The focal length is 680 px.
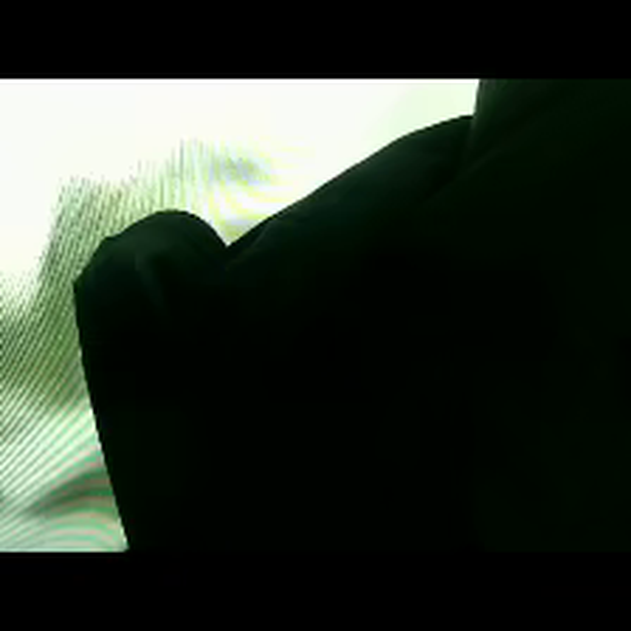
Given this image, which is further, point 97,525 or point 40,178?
point 97,525

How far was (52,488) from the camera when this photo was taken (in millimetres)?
211

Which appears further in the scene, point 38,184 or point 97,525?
point 97,525

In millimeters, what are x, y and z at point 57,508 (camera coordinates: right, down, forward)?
(-75, 58, 216)

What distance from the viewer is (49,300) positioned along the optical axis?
0.587 ft

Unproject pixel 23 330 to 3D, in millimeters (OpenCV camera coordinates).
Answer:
(-72, 1, 181)

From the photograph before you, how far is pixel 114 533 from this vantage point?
9.11 inches

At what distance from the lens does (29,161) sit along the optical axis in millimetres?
160

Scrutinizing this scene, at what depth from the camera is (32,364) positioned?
0.187m

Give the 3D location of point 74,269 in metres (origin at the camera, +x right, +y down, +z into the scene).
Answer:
(-0.057, -0.015, 0.177)

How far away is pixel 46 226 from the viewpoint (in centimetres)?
16.9

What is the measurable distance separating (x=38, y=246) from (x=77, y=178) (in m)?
0.020

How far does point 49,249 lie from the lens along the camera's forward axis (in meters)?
0.172

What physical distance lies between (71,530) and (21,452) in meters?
0.039

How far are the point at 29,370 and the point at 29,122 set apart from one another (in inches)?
2.68

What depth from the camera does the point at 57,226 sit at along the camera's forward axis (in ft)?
0.559

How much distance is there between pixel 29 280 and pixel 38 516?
8.4 cm

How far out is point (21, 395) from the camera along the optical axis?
7.48 inches
